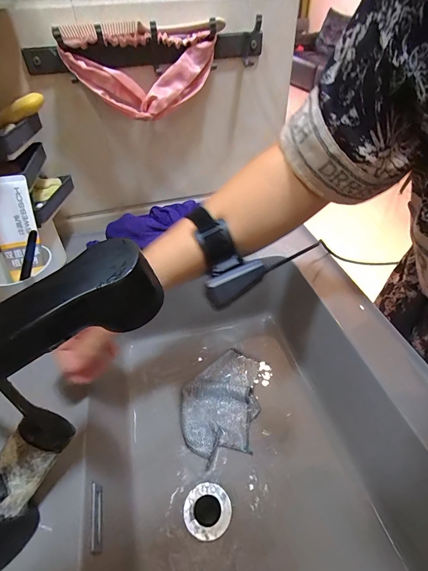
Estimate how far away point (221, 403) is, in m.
0.483
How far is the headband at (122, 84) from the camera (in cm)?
44.3
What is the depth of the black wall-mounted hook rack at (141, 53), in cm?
43.7
